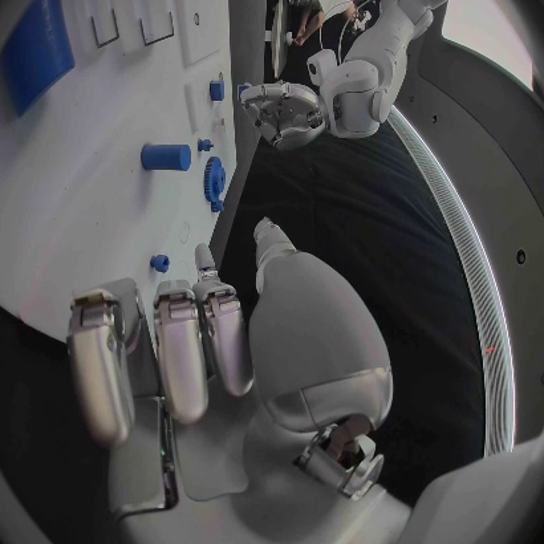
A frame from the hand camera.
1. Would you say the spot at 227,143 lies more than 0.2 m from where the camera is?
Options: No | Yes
Yes
